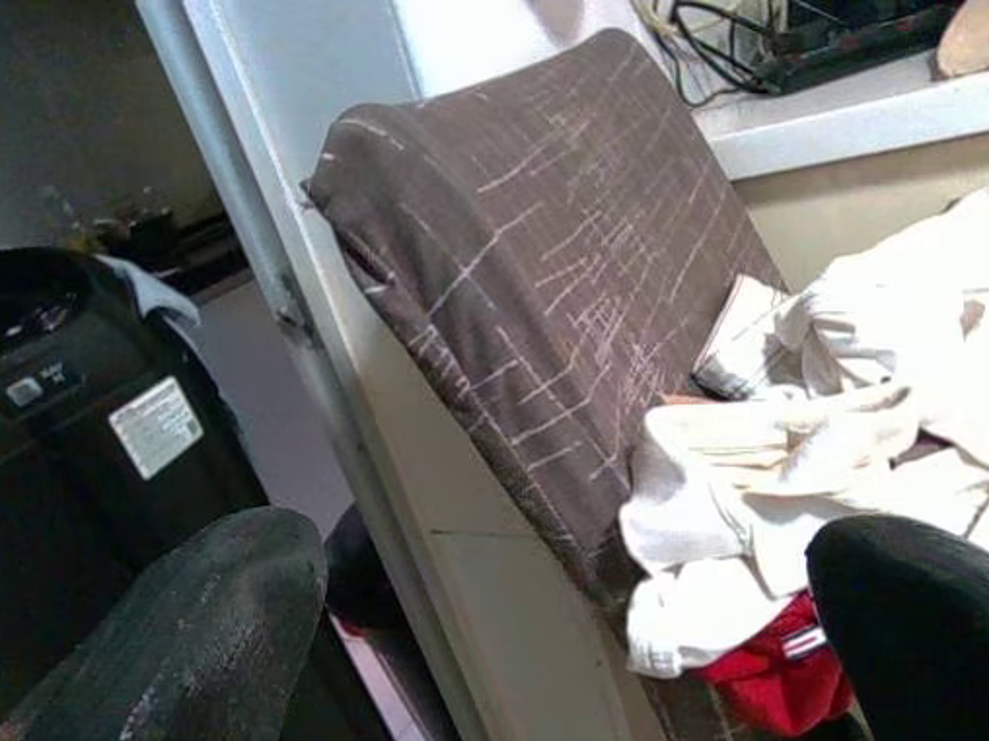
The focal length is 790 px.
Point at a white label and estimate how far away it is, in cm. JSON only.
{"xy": [156, 423], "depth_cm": 54.3}
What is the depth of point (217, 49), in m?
0.511
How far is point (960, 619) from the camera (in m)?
0.073
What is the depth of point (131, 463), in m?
0.522
